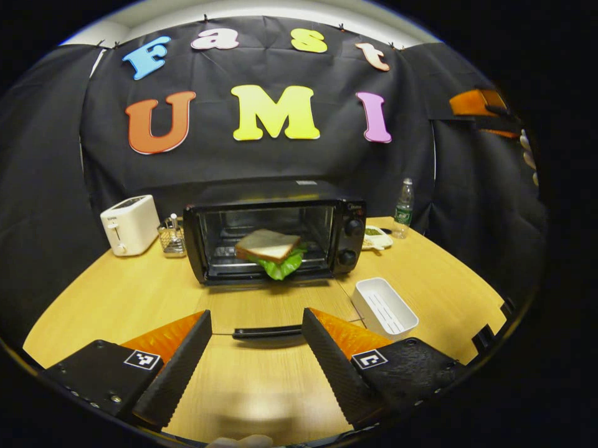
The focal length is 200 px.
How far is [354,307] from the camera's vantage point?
0.321m

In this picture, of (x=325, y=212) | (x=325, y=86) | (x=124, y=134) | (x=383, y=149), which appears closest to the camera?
(x=325, y=212)

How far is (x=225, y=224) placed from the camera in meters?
0.511

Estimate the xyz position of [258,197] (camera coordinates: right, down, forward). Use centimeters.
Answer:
(-6.8, -5.1, 32.9)

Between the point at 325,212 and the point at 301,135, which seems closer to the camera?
the point at 325,212

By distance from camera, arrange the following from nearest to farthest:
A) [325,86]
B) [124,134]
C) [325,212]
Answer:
[325,212] → [124,134] → [325,86]

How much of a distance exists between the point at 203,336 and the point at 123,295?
34.4 cm

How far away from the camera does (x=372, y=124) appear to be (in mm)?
713

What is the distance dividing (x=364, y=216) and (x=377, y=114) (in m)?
0.683

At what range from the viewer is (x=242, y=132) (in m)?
0.608

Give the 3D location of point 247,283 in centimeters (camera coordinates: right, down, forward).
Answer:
(-9.6, 13.1, 35.8)

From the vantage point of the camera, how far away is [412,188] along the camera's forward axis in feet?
1.722

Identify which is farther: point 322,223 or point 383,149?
point 383,149

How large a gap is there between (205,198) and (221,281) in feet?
0.592

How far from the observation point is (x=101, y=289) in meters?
0.253

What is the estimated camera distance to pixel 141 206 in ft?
1.391

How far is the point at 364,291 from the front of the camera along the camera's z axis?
0.342 m

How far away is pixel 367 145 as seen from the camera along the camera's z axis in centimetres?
74.1

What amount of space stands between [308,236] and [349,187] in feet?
1.314

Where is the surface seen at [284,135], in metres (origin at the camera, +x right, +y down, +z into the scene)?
(-0.039, -0.360, 0.652)

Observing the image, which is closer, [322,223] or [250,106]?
[322,223]

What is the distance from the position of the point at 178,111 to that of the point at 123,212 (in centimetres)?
47.0

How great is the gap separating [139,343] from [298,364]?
222 mm
